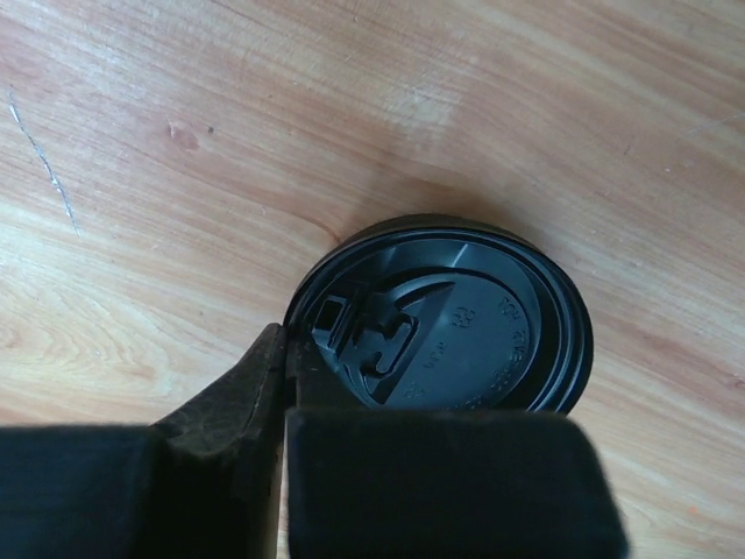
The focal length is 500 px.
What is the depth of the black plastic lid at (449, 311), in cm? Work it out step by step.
Real size ~ 8.4 cm
Edge pixels: (289, 308), (587, 315)
Size in the image = sqrt((587 - 289)**2 + (315 - 308)**2) = 298 px
Distance = focal length * real size / size in the image = 500 * 8.4 / 298 = 14.1 cm
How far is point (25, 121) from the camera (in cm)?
14.1
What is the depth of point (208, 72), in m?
0.13
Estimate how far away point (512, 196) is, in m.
0.15
